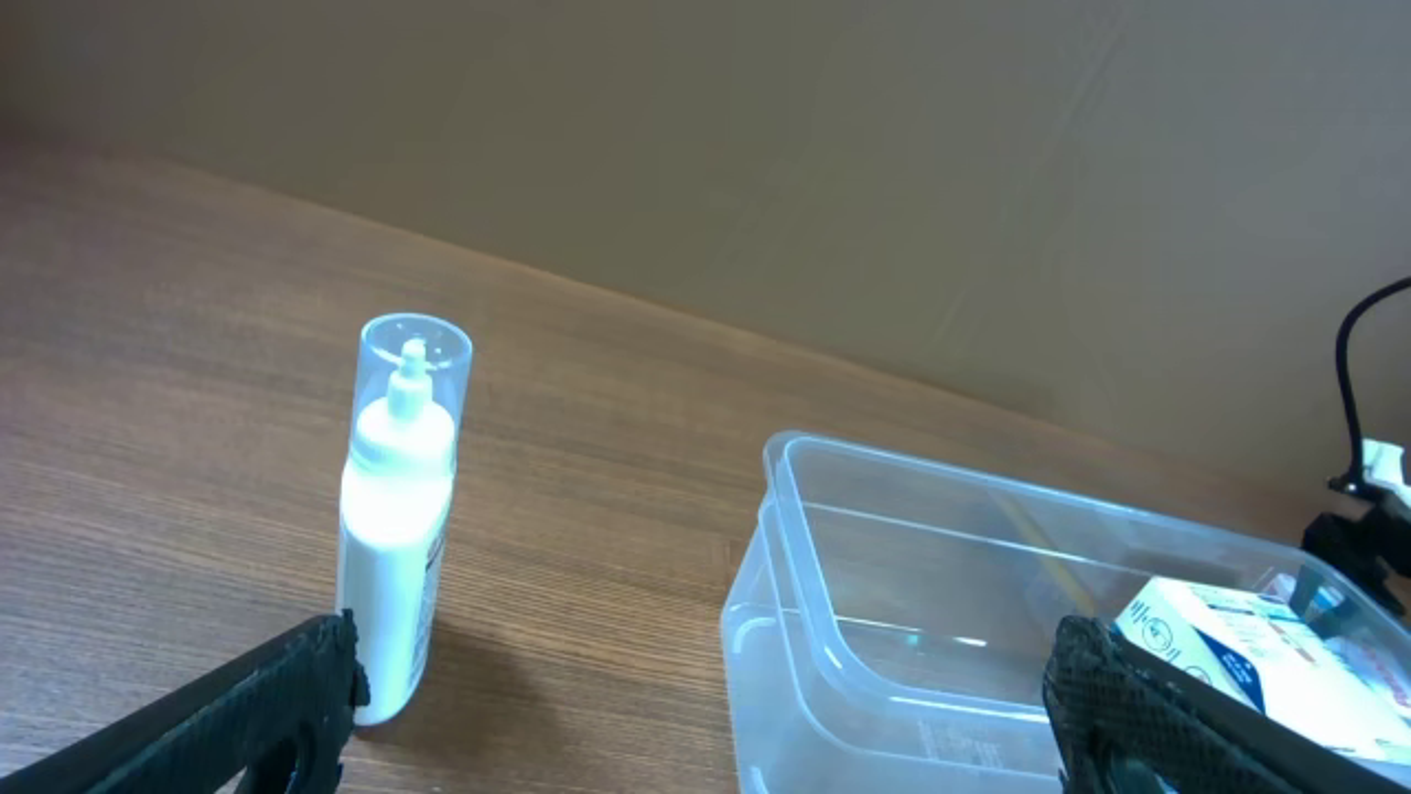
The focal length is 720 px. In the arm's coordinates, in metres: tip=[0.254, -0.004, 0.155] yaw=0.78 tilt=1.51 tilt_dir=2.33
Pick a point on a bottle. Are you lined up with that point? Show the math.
Bottle: at (413, 360)
Spot straight below the gripper: below the picture
Error right in the picture ≈ -0.073 m
Error up in the picture ≈ 0.111 m
Picture right, in the arm's axes = (cos(yaw), sin(yaw)) = (cos(0.78), sin(0.78)) = (0.711, 0.703)
Picture up, in the arm's axes = (-sin(yaw), cos(yaw)) = (-0.703, 0.711)
Move = error right * picture right + error up * picture up = -0.073 * (0.711, 0.703) + 0.111 * (-0.703, 0.711) = (-0.130, 0.028) m
New position = tip + move = (0.254, -0.004) + (-0.130, 0.028) = (0.124, 0.024) m
Length of the move = sqrt((-0.130)^2 + 0.028^2) = 0.133 m
Lined up (within 0.02 m)? 0.133 >= 0.02, so no
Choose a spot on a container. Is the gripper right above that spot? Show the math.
Container: at (922, 561)
Spot straight below the gripper: below the picture
Error right in the picture ≈ 0.150 m
Error up in the picture ≈ 0.195 m
Picture right, in the arm's axes = (cos(yaw), sin(yaw)) = (cos(0.78), sin(0.78)) = (0.711, 0.703)
Picture up, in the arm's axes = (-sin(yaw), cos(yaw)) = (-0.703, 0.711)
Move = error right * picture right + error up * picture up = 0.150 * (0.711, 0.703) + 0.195 * (-0.703, 0.711) = (-0.030, 0.244) m
New position = tip + move = (0.254, -0.004) + (-0.030, 0.244) = (0.224, 0.240) m
Length of the move = sqrt((-0.030)^2 + 0.244^2) = 0.246 m
Lined up (within 0.02 m)? 0.246 >= 0.02, so no
